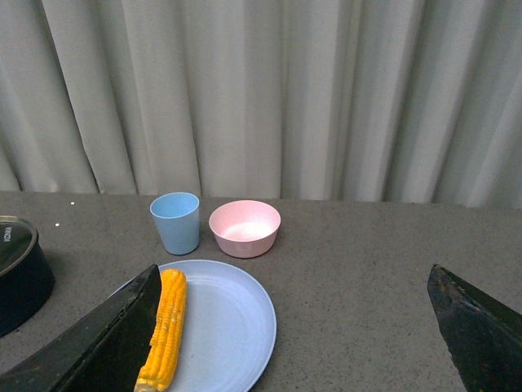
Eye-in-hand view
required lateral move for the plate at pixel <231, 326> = left
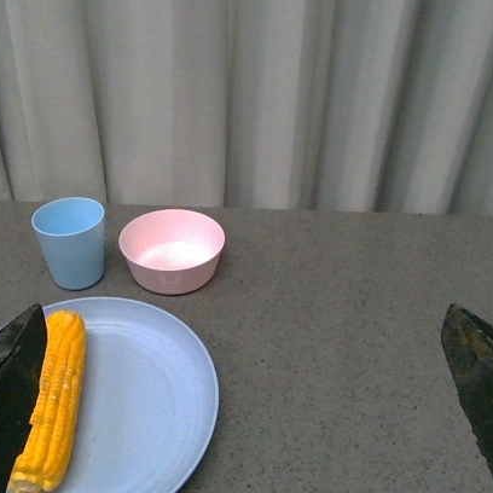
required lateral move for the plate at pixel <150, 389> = left
